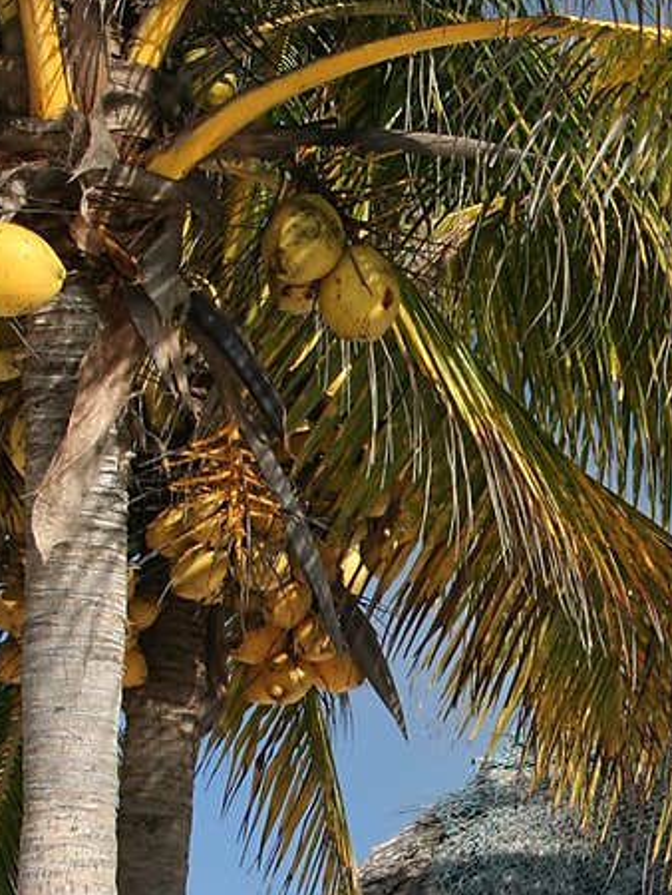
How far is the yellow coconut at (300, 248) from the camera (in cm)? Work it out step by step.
Edge pixels: (304, 194), (304, 291)
Real size ~ 22.0 cm
Size in pixels = 291 - 194 = 97 px
Focal length ~ 2490 px
Depth = focal length * real size / size in pixels = 2490 * 22.0 / 97 = 564.7 cm
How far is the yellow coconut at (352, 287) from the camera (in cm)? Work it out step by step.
Edge pixels: (357, 243), (357, 343)
Real size ~ 22.8 cm
Size in pixels = 343 - 243 = 100 px
Depth = focal length * real size / size in pixels = 2490 * 22.8 / 100 = 567.7 cm
